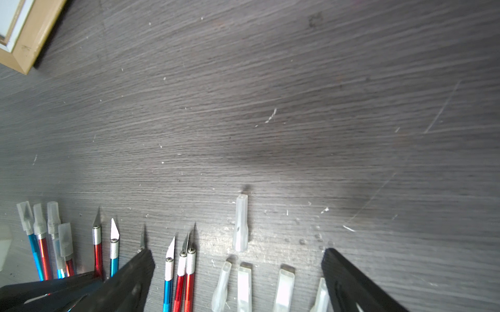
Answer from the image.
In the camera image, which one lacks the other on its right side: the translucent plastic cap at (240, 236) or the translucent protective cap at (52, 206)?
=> the translucent plastic cap
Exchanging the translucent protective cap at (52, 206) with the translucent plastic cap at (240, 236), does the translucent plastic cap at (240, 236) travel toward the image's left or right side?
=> left
